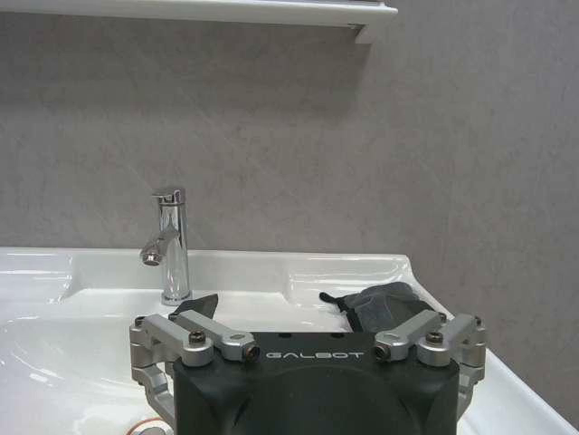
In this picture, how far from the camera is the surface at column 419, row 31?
Approx. 0.585 meters
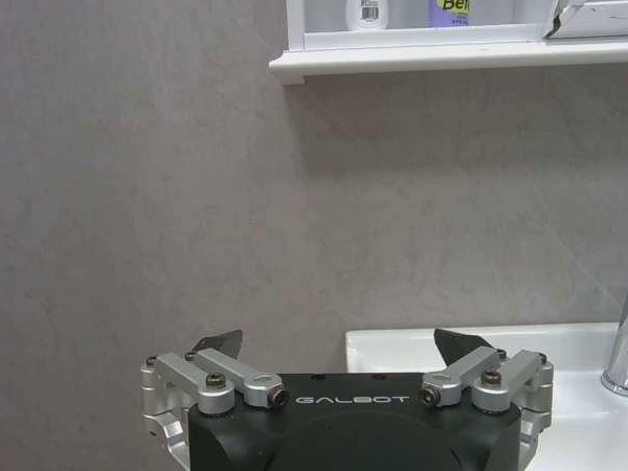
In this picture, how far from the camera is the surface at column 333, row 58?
Approx. 0.431 meters
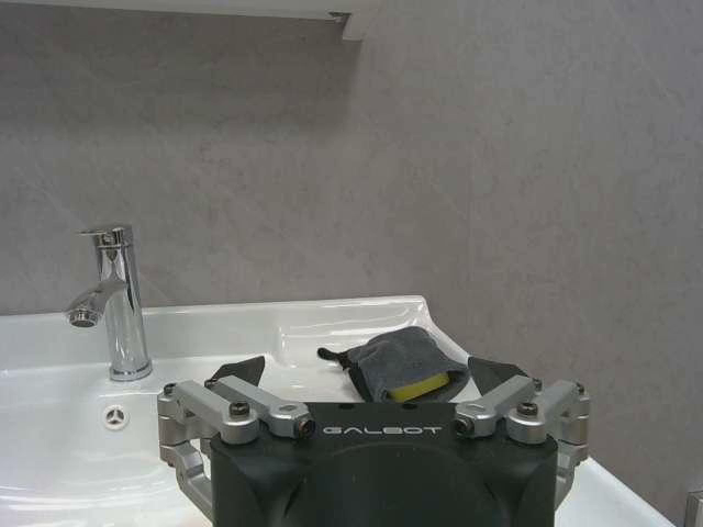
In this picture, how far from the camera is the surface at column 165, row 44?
Approx. 0.545 meters
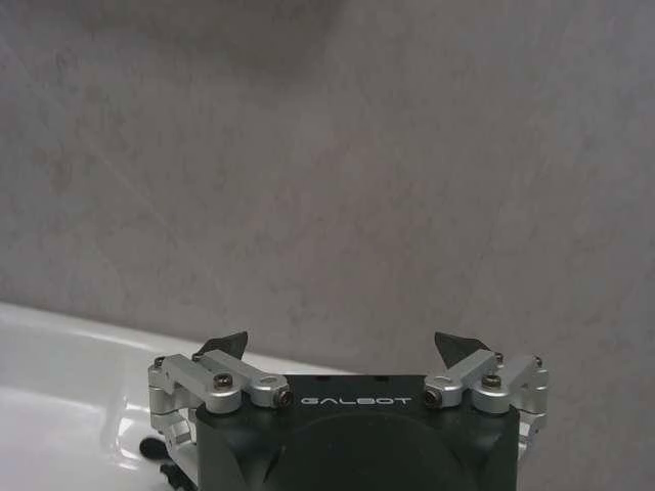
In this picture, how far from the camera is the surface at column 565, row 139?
Approx. 0.335 meters
